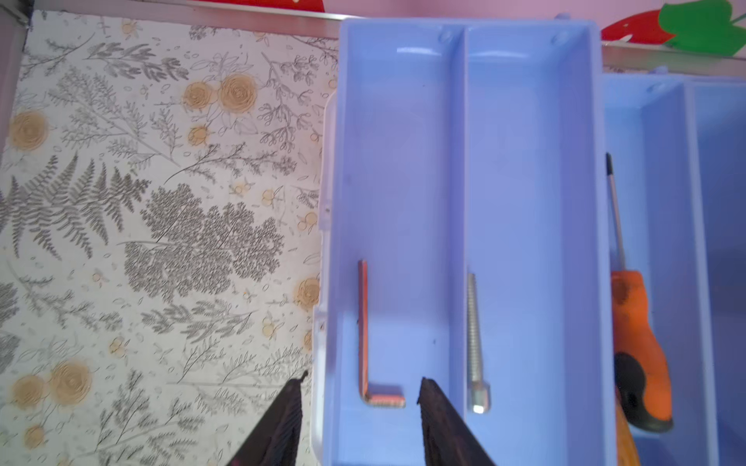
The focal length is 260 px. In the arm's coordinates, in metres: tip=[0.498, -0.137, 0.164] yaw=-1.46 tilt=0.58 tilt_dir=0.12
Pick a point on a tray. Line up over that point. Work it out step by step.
Tray: at (335, 202)
Going straight down, the gripper lands at: (360, 361)
Gap right in the image ≈ -0.011 m
Gap up in the image ≈ 0.072 m
Image right, in the arm's axes = (cos(yaw), sin(yaw)) = (cos(-1.46), sin(-1.46)) = (0.111, -0.994)
Image up, in the arm's axes = (-sin(yaw), cos(yaw)) = (0.994, 0.111)
Move = gap right × image right + gap up × image up = -0.011 × (0.111, -0.994) + 0.072 × (0.994, 0.111) = (0.070, 0.019) m
New position = tip + move = (0.498, -0.137) + (0.070, 0.019) = (0.568, -0.118) m
Distance to move = √(0.070² + 0.019²) = 0.073 m
Already lined up (within 0.02 m)? 0.073 ≥ 0.02, so no
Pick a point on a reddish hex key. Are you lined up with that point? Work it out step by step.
Reddish hex key: at (364, 334)
Going straight down, the gripper lands at: (360, 361)
Gap right in the image ≈ 0.002 m
Gap up in the image ≈ 0.013 m
Image right, in the arm's axes = (cos(yaw), sin(yaw)) = (cos(-1.46), sin(-1.46)) = (0.111, -0.994)
Image up, in the arm's axes = (-sin(yaw), cos(yaw)) = (0.994, 0.111)
Move = gap right × image right + gap up × image up = 0.002 × (0.111, -0.994) + 0.013 × (0.994, 0.111) = (0.013, -0.001) m
New position = tip + move = (0.498, -0.137) + (0.013, -0.001) = (0.511, -0.138) m
Distance to move = √(0.013² + (-0.001)²) = 0.013 m
Lined up (within 0.02 m)? 0.013 < 0.02, so yes
